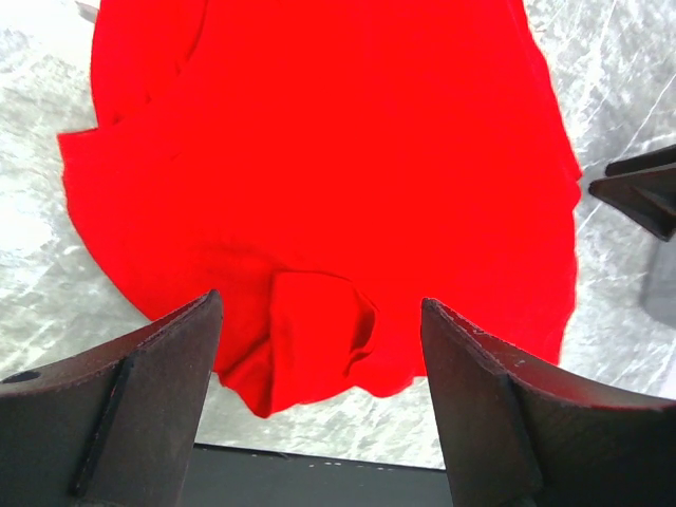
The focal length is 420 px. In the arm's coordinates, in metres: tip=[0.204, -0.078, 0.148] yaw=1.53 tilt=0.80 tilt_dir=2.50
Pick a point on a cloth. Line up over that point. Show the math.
Cloth: pixel (334, 164)
Where the gripper would land: (222, 238)
Error right in the picture ≈ 0.081 m
Error up in the picture ≈ 0.045 m
Picture right, in the arm's axes = (cos(yaw), sin(yaw)) = (cos(1.53), sin(1.53)) = (0.041, 0.999)
Picture up, in the arm's axes = (-sin(yaw), cos(yaw)) = (-0.999, 0.041)
Move = error right × picture right + error up × picture up = 0.081 × (0.041, 0.999) + 0.045 × (-0.999, 0.041) = (-0.042, 0.083) m
Goal = tip + move = (0.204, -0.078) + (-0.042, 0.083) = (0.162, 0.005) m
Distance to move = √((-0.042)² + 0.083²) = 0.093 m
Lined up before the move (within 0.02 m)? 0.093 ≥ 0.02, so no
